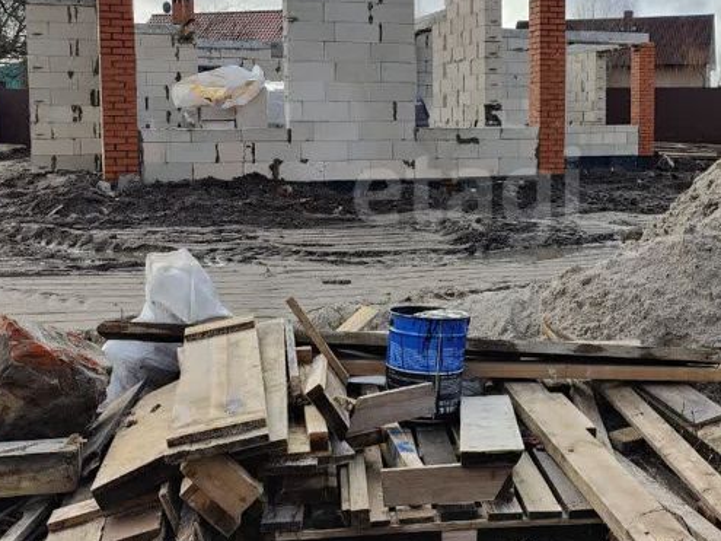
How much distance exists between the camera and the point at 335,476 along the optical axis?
289cm

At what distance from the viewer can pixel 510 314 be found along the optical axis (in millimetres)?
4859

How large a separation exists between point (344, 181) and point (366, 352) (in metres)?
7.98

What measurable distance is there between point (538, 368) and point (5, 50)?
26.6 m

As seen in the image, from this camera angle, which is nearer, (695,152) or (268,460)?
(268,460)

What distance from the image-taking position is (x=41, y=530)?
2904 mm

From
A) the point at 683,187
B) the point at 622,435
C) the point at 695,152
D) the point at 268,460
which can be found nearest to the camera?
the point at 268,460

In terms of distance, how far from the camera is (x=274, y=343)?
3.49m

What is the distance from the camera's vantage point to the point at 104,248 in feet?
27.9

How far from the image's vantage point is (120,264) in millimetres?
7784

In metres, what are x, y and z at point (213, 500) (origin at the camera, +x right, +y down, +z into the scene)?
(-0.40, 0.63, 2.62)

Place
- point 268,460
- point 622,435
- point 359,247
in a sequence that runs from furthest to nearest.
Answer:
point 359,247, point 622,435, point 268,460

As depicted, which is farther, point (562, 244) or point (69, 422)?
point (562, 244)

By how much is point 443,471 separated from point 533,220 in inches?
303

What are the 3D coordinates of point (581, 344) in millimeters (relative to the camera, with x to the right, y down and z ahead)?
(904, 305, 3628)

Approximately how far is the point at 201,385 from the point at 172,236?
6.24 metres

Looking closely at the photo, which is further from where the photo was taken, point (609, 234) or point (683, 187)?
point (683, 187)

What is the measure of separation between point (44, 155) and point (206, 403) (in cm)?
1091

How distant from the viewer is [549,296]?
4695 millimetres

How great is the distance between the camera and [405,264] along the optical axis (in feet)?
25.5

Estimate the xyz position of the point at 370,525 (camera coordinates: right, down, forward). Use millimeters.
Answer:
(36, 739, 2708)

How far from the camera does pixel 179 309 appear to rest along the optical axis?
371cm

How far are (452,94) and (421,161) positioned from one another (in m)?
3.46
